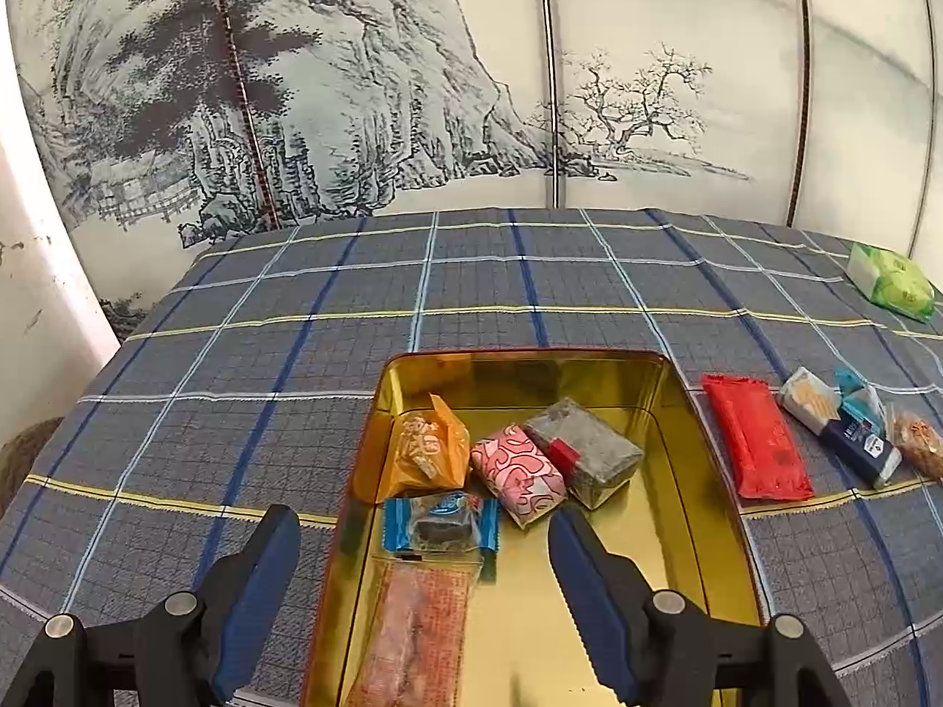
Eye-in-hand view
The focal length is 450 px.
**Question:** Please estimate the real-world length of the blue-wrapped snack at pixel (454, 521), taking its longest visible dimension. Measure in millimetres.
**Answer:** I'd say 58 millimetres.

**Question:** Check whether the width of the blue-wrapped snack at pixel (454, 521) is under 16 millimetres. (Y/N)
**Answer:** N

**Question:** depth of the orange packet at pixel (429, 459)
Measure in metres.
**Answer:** The depth is 0.234 metres.

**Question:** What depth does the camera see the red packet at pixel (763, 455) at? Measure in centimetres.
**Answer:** The red packet at pixel (763, 455) sits about 22.6 centimetres away.

